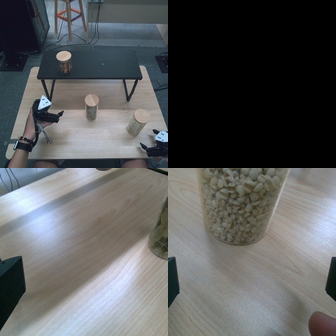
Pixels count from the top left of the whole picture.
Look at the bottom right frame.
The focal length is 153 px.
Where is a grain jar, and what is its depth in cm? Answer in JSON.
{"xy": [243, 204], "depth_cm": 10.8}
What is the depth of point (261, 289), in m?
0.124
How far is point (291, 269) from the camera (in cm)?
13.7
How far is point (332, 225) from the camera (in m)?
0.174
